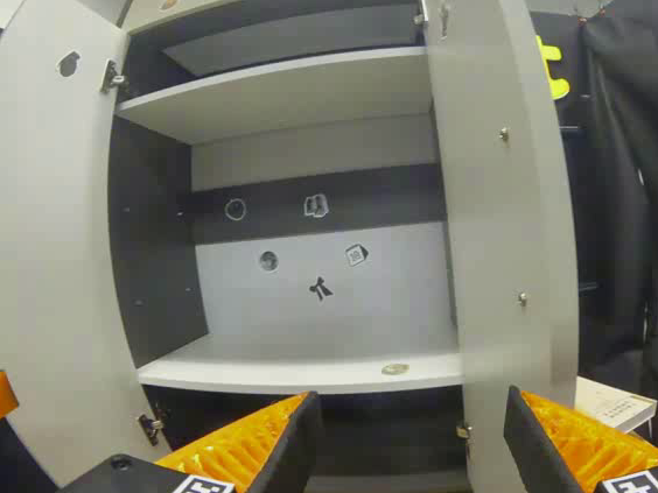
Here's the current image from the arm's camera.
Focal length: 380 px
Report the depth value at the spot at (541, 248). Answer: Approximately 0.143 meters
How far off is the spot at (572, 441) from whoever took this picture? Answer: Approximately 0.084 meters
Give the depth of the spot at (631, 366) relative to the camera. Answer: Approximately 0.753 meters
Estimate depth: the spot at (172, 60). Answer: Approximately 0.614 meters
